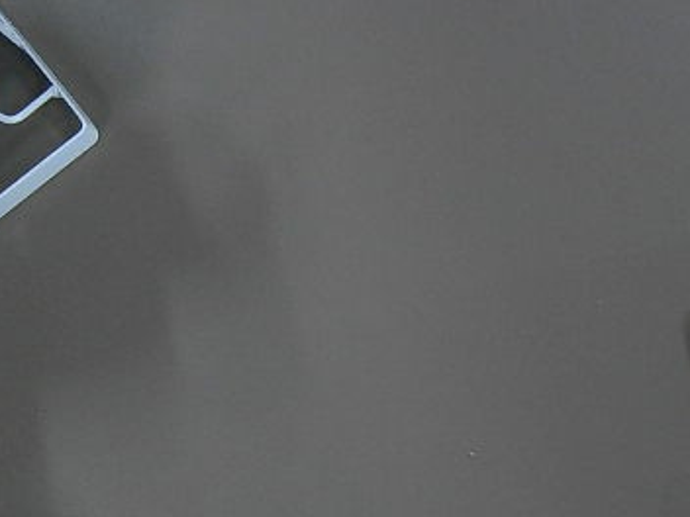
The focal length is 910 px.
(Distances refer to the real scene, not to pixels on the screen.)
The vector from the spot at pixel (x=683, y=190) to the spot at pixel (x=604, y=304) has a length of 6.4 cm.
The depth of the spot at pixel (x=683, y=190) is 40.0 cm.
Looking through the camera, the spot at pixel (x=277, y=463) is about 40.5 cm away.
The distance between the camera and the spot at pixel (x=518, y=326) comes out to 40.0 cm.
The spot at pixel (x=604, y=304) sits 39.6 cm from the camera.
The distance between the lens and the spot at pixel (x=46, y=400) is 42.8 cm.
